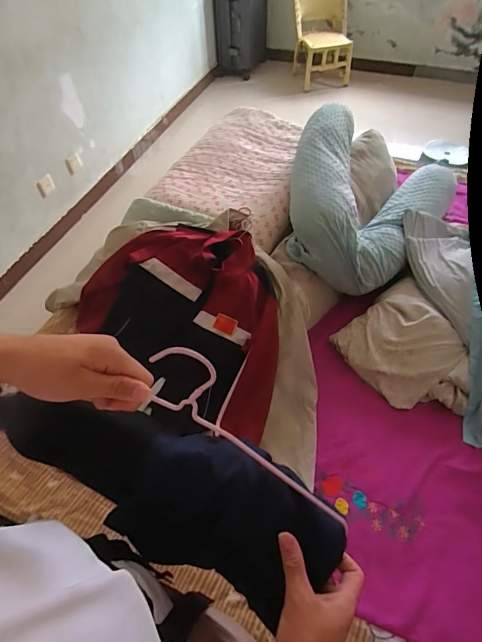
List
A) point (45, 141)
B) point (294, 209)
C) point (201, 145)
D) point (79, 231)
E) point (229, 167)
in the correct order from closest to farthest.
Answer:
point (294, 209)
point (229, 167)
point (201, 145)
point (45, 141)
point (79, 231)

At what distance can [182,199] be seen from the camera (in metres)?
1.430

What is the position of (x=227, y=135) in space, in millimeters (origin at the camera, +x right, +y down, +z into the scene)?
(-61, -823, 1722)

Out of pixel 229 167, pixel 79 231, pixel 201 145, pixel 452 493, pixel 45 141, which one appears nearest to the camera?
pixel 452 493

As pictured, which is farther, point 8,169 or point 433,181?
point 8,169

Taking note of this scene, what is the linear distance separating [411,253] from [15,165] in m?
1.839

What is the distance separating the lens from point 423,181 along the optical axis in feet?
4.669

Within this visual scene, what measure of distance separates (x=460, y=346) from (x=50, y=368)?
110.1 cm

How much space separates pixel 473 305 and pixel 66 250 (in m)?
2.001

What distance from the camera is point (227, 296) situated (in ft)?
3.702

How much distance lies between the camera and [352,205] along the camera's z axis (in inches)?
46.36

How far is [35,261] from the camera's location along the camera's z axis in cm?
207.6

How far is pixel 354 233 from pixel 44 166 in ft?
5.693

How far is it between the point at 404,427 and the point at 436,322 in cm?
31.4

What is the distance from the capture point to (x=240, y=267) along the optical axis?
44.52 inches

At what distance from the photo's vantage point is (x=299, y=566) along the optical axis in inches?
15.59

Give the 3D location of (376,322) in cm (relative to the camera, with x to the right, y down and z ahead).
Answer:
(39.9, 0.3, 114.1)

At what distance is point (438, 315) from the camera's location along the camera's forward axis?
1121 millimetres

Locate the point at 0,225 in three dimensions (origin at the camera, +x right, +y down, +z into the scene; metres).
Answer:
(-1.156, -0.460, 1.864)

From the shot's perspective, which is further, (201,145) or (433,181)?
(201,145)

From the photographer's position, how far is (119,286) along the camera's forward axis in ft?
3.793

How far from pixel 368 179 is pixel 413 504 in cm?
109.6

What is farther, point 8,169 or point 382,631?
point 8,169
